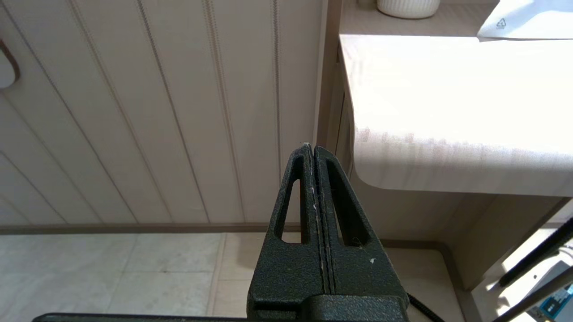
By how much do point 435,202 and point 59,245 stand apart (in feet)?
4.403

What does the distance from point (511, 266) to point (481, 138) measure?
932mm

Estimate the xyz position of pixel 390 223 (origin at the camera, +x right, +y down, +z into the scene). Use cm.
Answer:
(34.8, 20.5, 97.9)

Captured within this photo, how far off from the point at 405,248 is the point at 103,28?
1.094 m

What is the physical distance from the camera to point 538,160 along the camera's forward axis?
0.249 meters

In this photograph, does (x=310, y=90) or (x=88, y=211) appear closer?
(x=310, y=90)

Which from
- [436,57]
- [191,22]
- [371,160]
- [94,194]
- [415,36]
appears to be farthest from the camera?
[94,194]

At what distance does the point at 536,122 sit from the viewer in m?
0.249

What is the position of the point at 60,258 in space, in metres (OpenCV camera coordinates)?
(-0.828, 0.350, 1.051)

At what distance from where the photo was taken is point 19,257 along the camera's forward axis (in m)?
1.060

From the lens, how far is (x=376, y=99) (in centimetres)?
27.1

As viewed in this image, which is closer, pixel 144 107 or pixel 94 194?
pixel 144 107

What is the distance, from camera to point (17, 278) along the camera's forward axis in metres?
1.005

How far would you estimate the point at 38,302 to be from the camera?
3.104ft

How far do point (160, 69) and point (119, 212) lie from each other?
65.0 centimetres

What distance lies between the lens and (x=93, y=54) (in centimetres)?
60.6

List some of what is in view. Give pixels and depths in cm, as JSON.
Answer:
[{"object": "printed bag", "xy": [523, 20], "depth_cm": 37.0}]

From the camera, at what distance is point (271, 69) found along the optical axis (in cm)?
62.8
